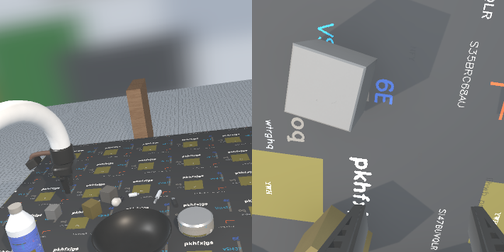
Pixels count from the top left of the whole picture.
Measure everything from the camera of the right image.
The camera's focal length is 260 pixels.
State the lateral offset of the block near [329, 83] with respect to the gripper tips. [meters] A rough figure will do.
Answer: 0.04 m left.
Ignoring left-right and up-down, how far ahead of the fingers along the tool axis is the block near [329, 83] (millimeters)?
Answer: About 28 mm.
